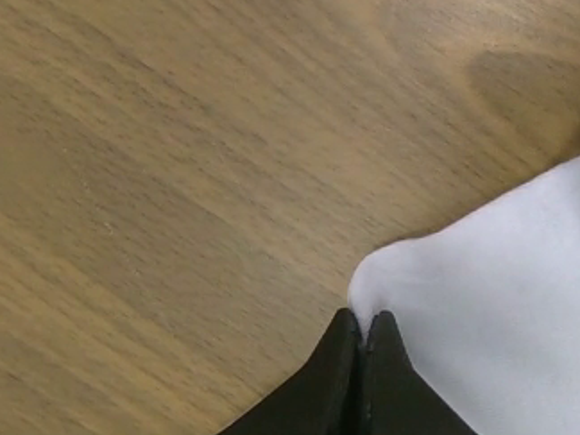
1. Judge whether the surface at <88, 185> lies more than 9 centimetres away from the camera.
Yes
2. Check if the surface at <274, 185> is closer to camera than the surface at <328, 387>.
No
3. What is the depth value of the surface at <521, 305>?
14 centimetres
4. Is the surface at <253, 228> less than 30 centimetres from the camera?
Yes
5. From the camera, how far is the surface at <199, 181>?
16 centimetres
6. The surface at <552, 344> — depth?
14 centimetres
